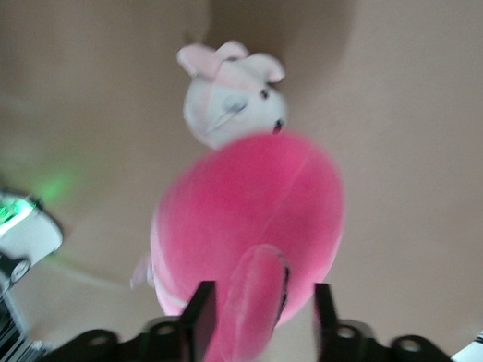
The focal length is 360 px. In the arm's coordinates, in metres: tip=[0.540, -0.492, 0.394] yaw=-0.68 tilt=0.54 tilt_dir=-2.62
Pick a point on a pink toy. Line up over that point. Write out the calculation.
Pink toy: at (249, 220)
Where the gripper would land: (274, 282)
Offset right in the image ~ -0.021 m
Offset up in the image ~ 0.013 m
Image right, in the arm's axes = (cos(yaw), sin(yaw)) = (cos(-0.68), sin(-0.68)) = (0.778, -0.629)
Image up, in the arm's axes = (-sin(yaw), cos(yaw)) = (0.629, 0.778)
Move = offset right * image right + offset up * image up = -0.021 * (0.778, -0.629) + 0.013 * (0.629, 0.778) = (-0.008, 0.023) m
New position = tip + move = (0.540, -0.492) + (-0.008, 0.023) = (0.532, -0.469) m
Length of the move = sqrt((-0.008)**2 + 0.023**2) = 0.024 m
Lined up before the move (within 0.02 m)? 0.024 >= 0.02, so no
